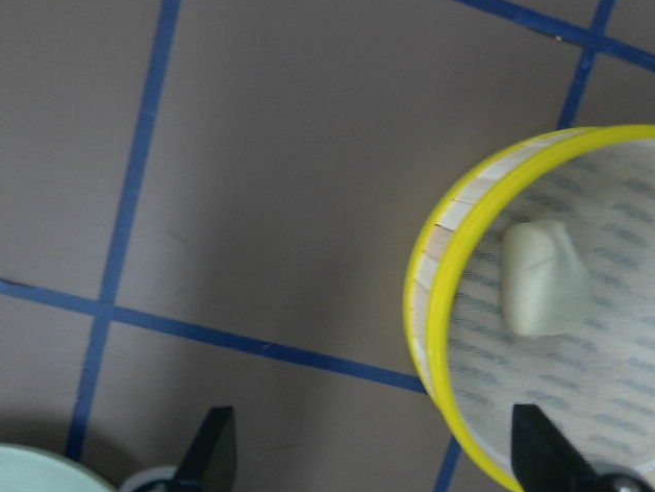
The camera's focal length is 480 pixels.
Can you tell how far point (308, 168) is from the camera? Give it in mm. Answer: Its depth is about 289 mm.
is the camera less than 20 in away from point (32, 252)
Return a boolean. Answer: True
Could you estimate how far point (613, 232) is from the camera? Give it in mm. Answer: Roughly 272 mm from the viewpoint.
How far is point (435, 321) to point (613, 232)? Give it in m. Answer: I'd say 0.123 m.
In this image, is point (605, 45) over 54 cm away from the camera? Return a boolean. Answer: False
